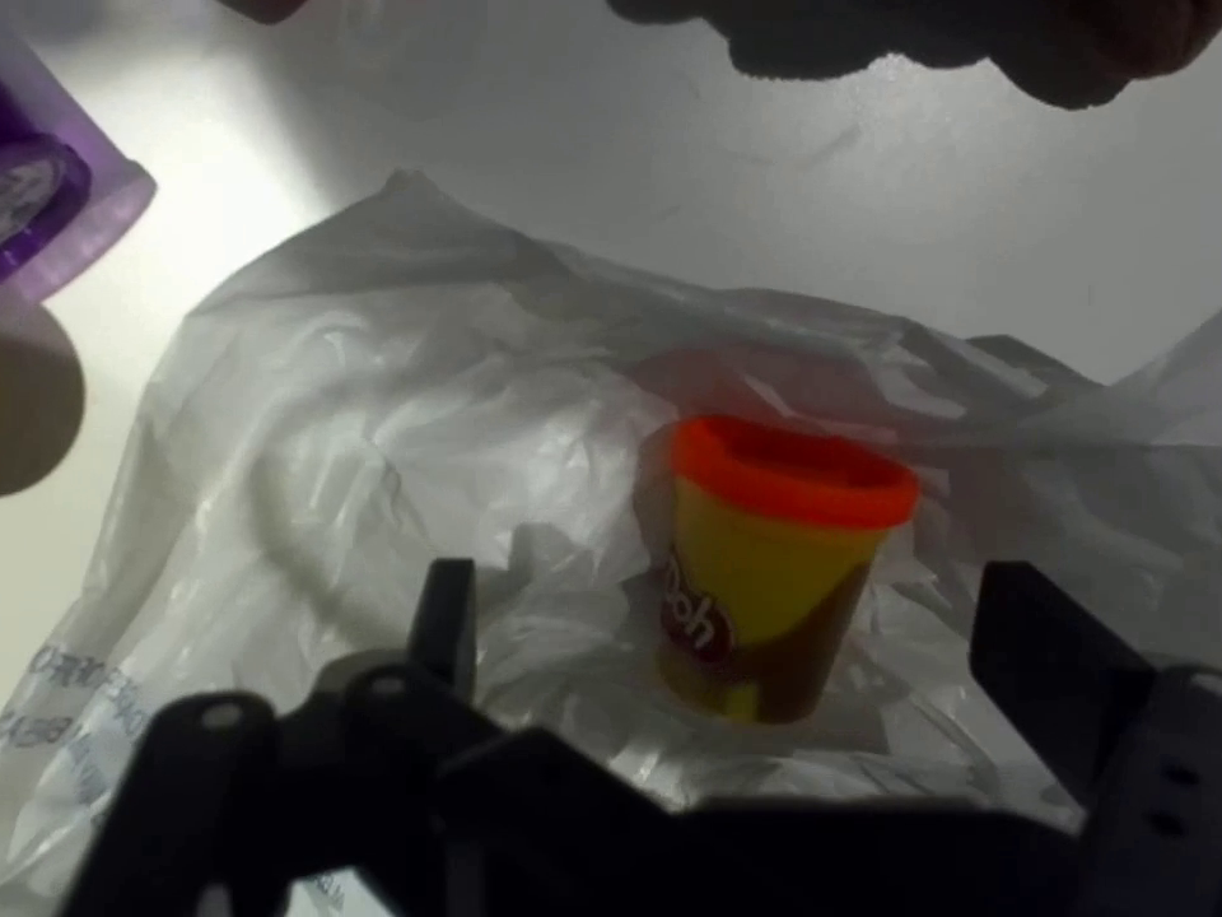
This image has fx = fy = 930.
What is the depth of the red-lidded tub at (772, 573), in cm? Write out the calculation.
Real span ≈ 6.3 cm
Edges: (744, 721), (801, 433)
Apparent span = √((801 - 744)² + (721 - 433)²) = 294 px
Depth = focal length × real span / apparent span = 930 × 6.3 / 294 = 19.9 cm
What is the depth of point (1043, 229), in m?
0.21
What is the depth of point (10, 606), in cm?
22.3
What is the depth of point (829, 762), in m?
0.21
